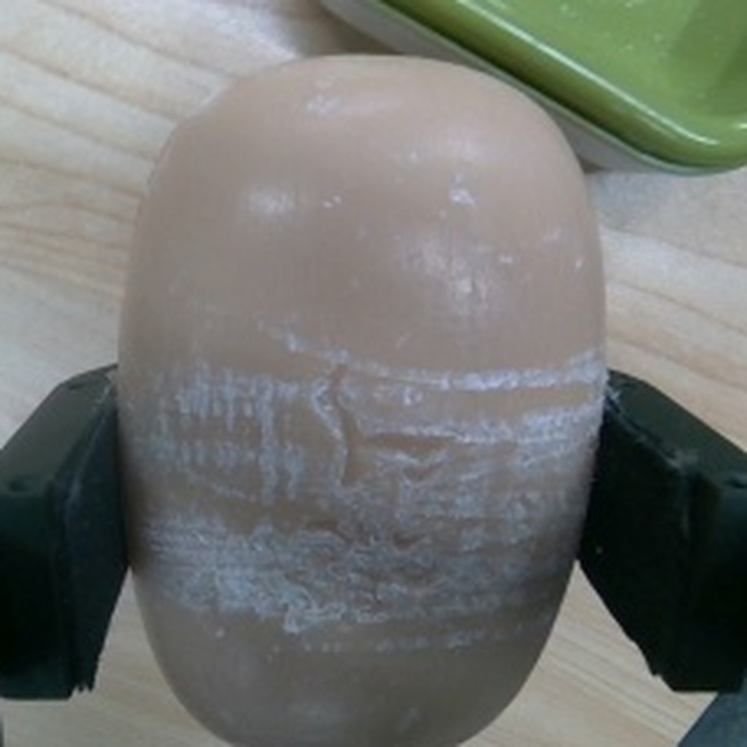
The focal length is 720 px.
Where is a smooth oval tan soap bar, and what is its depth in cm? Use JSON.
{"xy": [362, 368], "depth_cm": 6.8}
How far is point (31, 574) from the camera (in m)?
0.068
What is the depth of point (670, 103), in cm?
10.6
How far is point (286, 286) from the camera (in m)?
0.066
